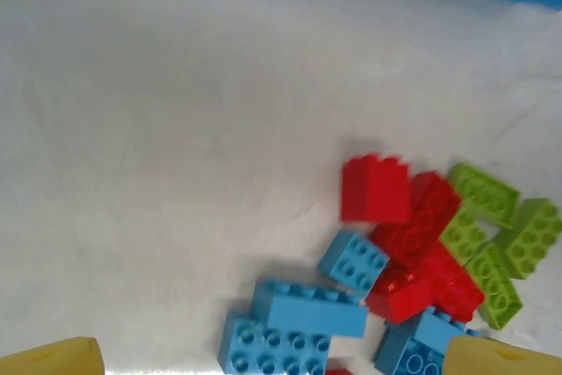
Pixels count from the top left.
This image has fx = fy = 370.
### To tow the light blue brick at pixel x=285, y=305 over to the lime green lego at pixel x=523, y=246, which way should the robot drag it, right or left?
right

### Using only one horizontal arrow key, which one, left or right, walks a crosshair from the lime green lego at pixel x=523, y=246 onto the light blue brick at pixel x=285, y=305?
left

